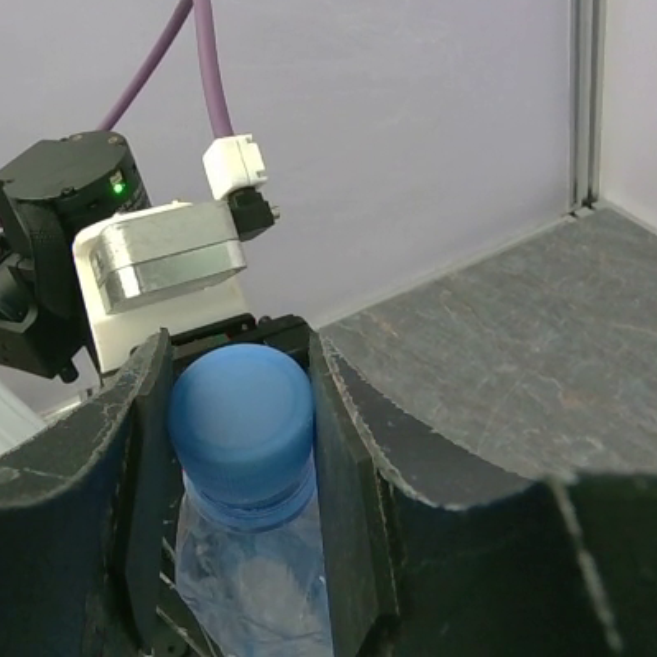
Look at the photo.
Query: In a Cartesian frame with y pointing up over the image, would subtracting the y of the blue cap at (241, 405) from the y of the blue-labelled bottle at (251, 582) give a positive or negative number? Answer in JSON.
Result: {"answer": "negative"}
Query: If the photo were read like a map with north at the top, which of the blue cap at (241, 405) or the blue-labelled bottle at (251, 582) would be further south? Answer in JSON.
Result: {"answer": "the blue-labelled bottle"}
